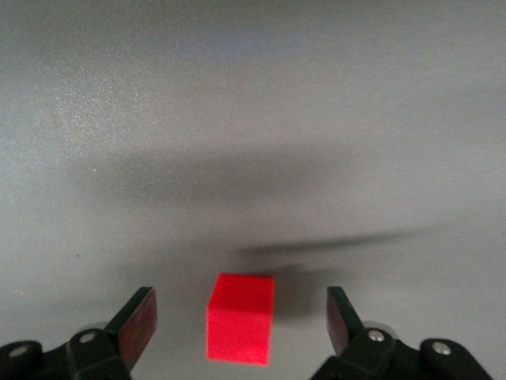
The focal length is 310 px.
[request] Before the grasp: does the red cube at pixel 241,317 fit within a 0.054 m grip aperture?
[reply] Yes.
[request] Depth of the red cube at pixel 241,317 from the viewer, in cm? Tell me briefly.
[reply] Looking through the camera, the red cube at pixel 241,317 is about 15.3 cm away.
